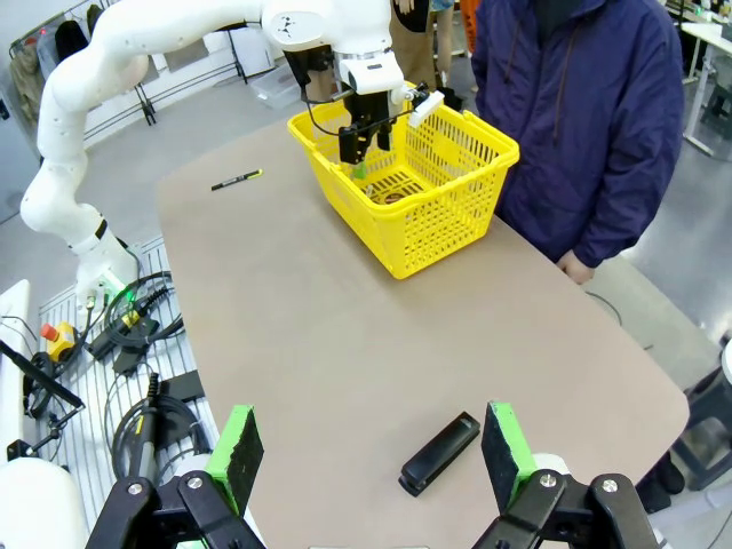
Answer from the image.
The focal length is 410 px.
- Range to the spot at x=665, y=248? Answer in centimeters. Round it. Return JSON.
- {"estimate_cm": 176}
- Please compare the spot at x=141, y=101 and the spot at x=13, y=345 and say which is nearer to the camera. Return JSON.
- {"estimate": "spot at x=13, y=345"}
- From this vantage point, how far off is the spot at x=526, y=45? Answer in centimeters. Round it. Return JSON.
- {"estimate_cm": 57}
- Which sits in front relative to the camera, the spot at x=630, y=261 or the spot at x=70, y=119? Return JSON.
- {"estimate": "spot at x=70, y=119"}
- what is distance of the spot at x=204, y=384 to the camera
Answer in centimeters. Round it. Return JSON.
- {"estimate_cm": 61}
